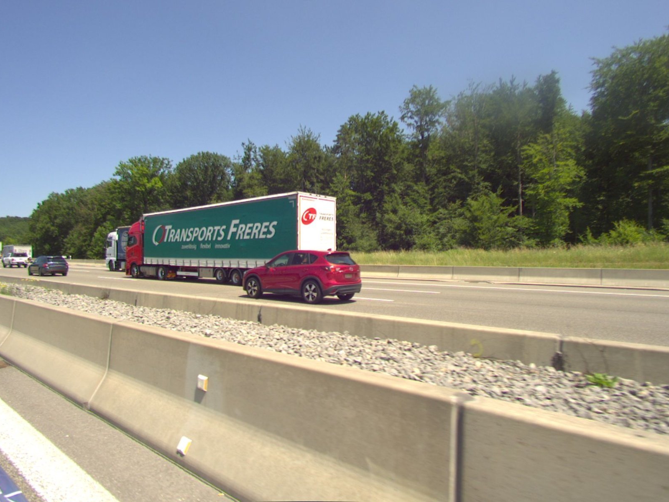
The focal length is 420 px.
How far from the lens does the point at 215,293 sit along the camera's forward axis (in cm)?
1704

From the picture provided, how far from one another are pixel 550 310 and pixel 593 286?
9.80m

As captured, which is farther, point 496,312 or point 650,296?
point 650,296

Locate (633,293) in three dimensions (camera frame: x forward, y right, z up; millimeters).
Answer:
(16842, 11512, -1579)

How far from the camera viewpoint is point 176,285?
70.5 feet

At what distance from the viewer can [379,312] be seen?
10822 millimetres

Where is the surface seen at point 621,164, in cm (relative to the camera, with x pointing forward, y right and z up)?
(5456, 3594, 1061)

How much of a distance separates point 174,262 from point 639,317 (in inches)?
821

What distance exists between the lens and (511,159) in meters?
58.8

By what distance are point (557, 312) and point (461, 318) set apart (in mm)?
2914

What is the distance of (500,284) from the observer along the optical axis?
2180 cm

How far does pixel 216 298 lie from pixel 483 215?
39.7 meters

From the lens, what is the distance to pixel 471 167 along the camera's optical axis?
59.4 meters

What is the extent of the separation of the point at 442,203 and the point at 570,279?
4639cm

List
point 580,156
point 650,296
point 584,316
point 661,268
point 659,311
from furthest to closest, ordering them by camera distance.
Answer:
point 580,156 → point 661,268 → point 650,296 → point 659,311 → point 584,316

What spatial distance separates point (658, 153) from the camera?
166 feet

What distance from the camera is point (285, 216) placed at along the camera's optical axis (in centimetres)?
1776

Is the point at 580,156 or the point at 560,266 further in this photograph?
the point at 580,156

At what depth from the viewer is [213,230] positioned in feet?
68.9

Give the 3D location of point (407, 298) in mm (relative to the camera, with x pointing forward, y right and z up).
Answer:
(10880, 1869, -1180)

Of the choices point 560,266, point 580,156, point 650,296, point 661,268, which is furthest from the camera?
point 580,156

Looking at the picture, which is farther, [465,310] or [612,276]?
[612,276]

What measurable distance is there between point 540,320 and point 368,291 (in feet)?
13.6
